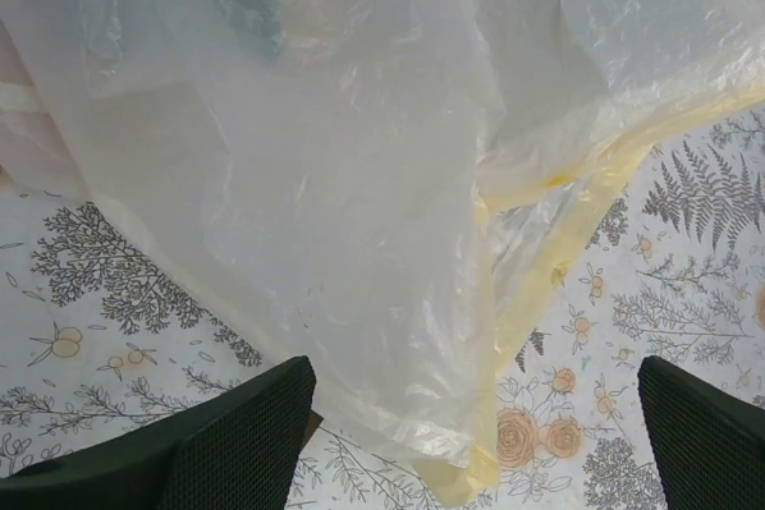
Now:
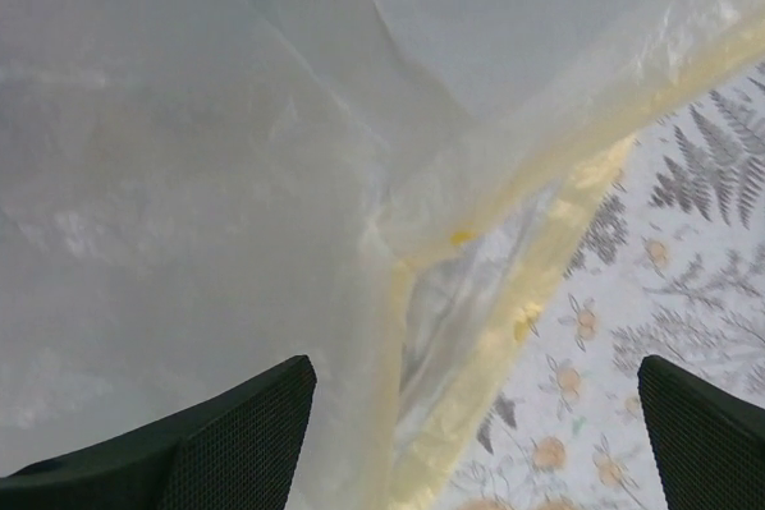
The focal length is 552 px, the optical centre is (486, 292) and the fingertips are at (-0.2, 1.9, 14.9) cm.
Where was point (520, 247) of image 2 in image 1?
[558, 217]
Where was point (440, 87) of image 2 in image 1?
[587, 65]
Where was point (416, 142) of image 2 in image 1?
[545, 103]
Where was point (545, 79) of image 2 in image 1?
[664, 75]
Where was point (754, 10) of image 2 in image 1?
out of view
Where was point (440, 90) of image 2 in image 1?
[587, 67]
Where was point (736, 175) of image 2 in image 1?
[696, 205]
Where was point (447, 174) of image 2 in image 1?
[570, 128]
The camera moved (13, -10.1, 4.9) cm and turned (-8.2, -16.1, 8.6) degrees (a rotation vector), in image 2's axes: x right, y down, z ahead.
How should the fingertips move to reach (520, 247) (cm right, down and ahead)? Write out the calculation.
Same point in image 1: (558, 217)
Lens distortion: small
With the camera's turn undone = (558, 217) rotated by (8.2, 16.1, -8.6) degrees = (711, 101)
Disparity in x = 711 - 520 = 191 px
Pixels from centre = 711 - 486 = 225 px
Depth = (focal length * move right - pixels from centre * move ahead) / disparity = (552 * 13 - 225 * 4.9) / 191 = (7176 - 1102.5) / 191 = 6073.5 / 191 = 31.8 cm
Right of the camera = (x - centre x) * depth / focal length = (520 - 486) * 31.8 / 552 = 2.0 cm
Down from the camera = (y - centre y) * depth / focal length = (247 - 292) * 31.8 / 552 = -2.6 cm
From the fingertips = (right, down, depth) - fingertips = (2.0, -2.6, 31.8) - (-0.2, 1.9, 14.9) = (2.2, -4.5, 16.9) cm
Between the fingers? no
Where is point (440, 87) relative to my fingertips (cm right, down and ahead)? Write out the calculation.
Same point in image 1: (587, 65)
Lens distortion: small
With the camera's turn undone = (587, 65) rotated by (8.2, 16.1, -8.6) degrees = (726, -89)
Disparity in x = 726 - 440 = 286 px
Pixels from centre = 726 - 486 = 240 px
Depth = (focal length * move right - pixels from centre * move ahead) / disparity = (552 * 13 - 240 * 4.9) / 286 = (7176 - 1176) / 286 = 6000 / 286 = 21.0 cm
Right of the camera = (x - centre x) * depth / focal length = (440 - 486) * 21.0 / 552 = -1.8 cm
Down from the camera = (y - centre y) * depth / focal length = (87 - 292) * 21.0 / 552 = -7.8 cm
From the fingertips = (right, down, depth) - fingertips = (-1.8, -7.8, 21.0) - (-0.2, 1.9, 14.9) = (-1.6, -9.7, 6.1) cm
Between the fingers? no
